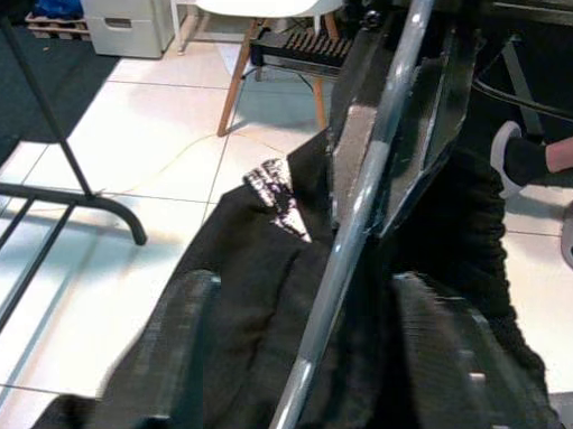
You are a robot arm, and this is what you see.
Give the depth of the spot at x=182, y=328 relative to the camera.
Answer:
7.8 centimetres
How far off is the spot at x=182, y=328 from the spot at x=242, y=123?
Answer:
142.7 centimetres
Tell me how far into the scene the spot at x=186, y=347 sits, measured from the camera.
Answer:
7.5 centimetres
